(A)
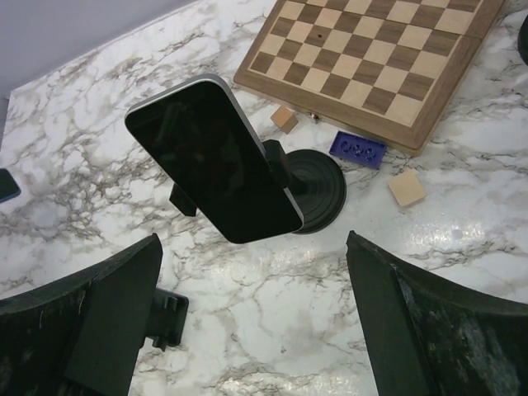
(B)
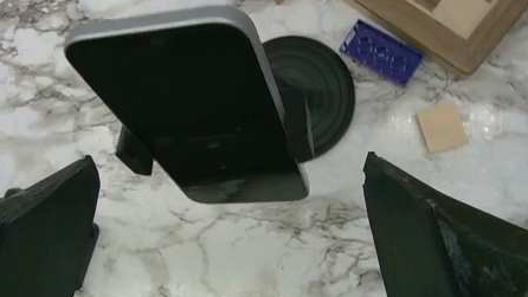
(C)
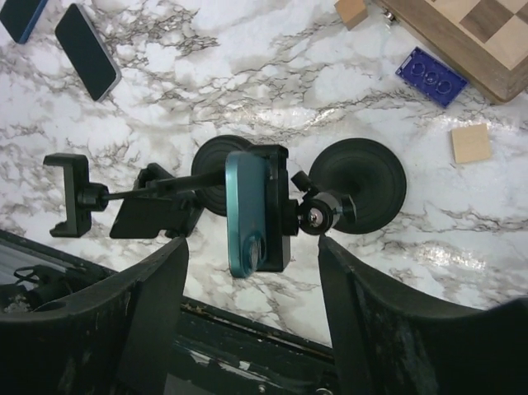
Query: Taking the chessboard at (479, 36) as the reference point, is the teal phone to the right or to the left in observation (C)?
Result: left
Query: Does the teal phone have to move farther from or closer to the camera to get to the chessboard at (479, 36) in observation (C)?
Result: farther
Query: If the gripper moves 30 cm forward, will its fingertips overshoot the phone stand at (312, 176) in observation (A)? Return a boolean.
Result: true
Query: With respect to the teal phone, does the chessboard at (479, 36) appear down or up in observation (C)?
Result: up
